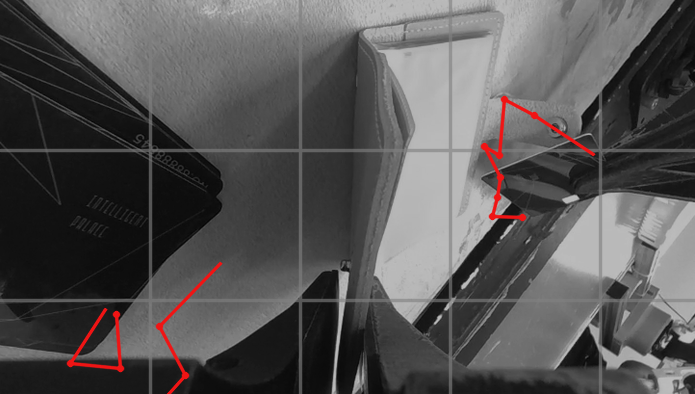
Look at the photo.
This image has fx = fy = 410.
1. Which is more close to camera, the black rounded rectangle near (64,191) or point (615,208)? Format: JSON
{"answer": "black rounded rectangle near (64,191)"}
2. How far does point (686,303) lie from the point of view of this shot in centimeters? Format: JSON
{"answer_cm": 207.2}
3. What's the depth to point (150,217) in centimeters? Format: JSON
{"answer_cm": 11.1}
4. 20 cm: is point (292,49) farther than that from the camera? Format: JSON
{"answer": false}
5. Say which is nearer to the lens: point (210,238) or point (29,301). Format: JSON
{"answer": "point (29,301)"}
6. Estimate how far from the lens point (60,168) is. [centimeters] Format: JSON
{"answer_cm": 9.4}
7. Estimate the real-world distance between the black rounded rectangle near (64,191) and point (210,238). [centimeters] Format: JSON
{"answer_cm": 4.9}
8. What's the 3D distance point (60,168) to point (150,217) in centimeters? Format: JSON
{"answer_cm": 2.4}
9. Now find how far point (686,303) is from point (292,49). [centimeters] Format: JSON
{"answer_cm": 274.9}
